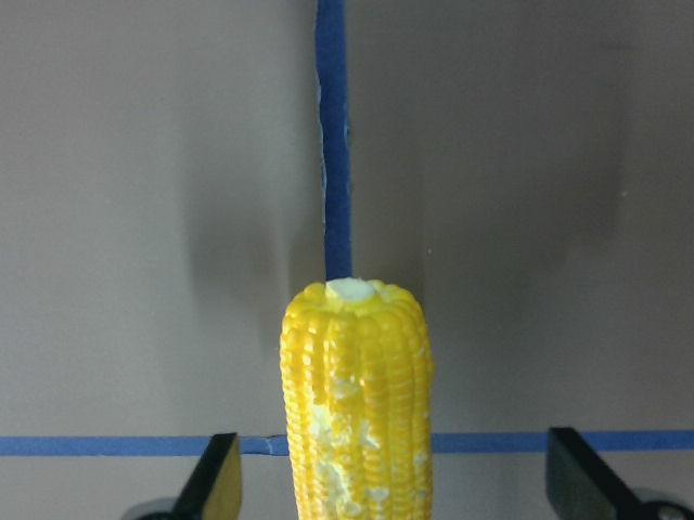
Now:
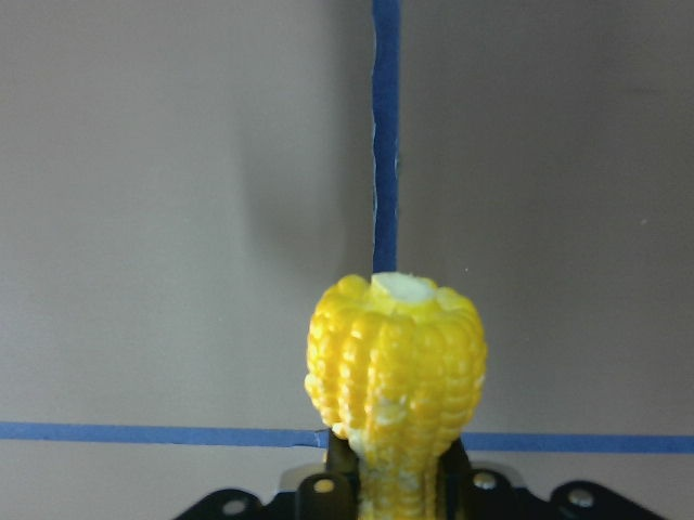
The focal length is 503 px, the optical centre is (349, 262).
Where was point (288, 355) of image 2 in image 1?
[234, 353]
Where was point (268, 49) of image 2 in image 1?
out of view
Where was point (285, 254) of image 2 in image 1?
[225, 238]
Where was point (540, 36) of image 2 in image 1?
out of view
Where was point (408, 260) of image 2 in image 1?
[363, 242]
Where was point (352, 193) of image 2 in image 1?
[298, 166]
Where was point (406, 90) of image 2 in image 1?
[353, 46]
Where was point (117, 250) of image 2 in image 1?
[33, 238]
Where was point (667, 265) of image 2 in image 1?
[652, 242]
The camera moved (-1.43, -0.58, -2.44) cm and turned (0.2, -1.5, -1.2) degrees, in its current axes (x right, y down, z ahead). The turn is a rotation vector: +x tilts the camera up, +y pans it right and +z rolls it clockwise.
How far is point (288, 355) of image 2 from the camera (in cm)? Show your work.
Same point in image 1: (234, 353)
Lens distortion: small
With the camera's turn undone = (234, 353) rotated by (-0.2, 1.5, 1.2) degrees = (246, 352)
Parallax in x = 246 − 288 = -42 px
Pixels from centre = 246 − 349 = -103 px
Depth = (focal length × move right − pixels from centre × move ahead) / parallax = (503 × (-1.43) − (-103) × (-2.44)) / (-42) = (-719.29 − 251.32) / (-42) = -970.61 / (-42) = 23.1 cm
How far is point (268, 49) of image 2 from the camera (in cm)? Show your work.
Same point in image 1: out of view, so can't triangulate
Depth by eye ≈ 19.1 cm
